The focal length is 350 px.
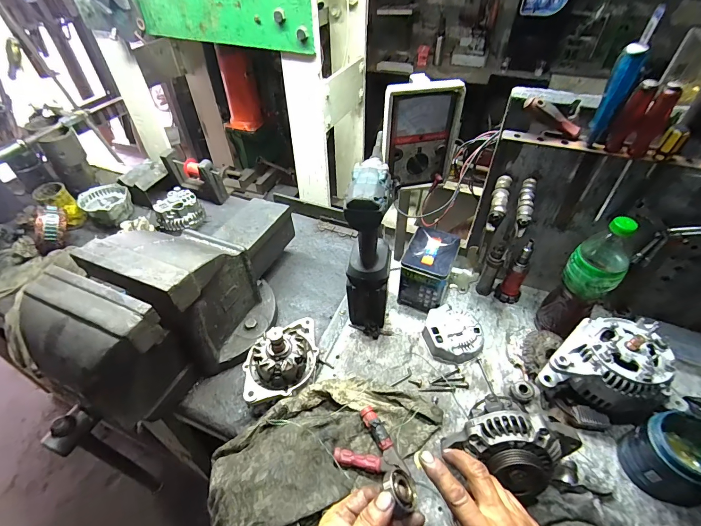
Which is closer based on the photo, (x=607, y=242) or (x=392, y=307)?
(x=607, y=242)

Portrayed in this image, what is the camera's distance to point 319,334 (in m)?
0.74

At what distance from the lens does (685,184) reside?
1.700 ft

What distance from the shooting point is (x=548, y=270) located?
2.349ft

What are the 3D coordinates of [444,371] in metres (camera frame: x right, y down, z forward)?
(0.173, 0.200, 0.637)

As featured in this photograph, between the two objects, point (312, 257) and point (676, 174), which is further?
point (312, 257)

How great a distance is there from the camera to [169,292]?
47.5 centimetres

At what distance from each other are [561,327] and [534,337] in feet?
0.20

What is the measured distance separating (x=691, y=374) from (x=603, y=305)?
174mm

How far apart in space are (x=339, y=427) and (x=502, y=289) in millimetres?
442

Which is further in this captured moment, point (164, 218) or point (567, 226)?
point (164, 218)

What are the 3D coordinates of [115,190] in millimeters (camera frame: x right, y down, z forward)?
(-704, -215, 1034)

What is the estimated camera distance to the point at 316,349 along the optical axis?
64.6cm

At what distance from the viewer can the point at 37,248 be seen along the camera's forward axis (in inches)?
34.86

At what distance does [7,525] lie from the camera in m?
1.17

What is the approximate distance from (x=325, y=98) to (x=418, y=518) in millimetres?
898

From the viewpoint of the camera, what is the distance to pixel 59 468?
1.29 meters

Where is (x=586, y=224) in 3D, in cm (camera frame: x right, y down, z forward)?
(41.9, -6.8, 61.3)

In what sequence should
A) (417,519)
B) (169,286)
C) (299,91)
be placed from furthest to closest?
(299,91) > (169,286) > (417,519)

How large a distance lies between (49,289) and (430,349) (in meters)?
0.61

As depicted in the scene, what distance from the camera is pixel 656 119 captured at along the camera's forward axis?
1.493 feet

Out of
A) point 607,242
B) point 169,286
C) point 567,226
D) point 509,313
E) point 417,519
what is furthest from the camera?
point 509,313

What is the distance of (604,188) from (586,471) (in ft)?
1.44
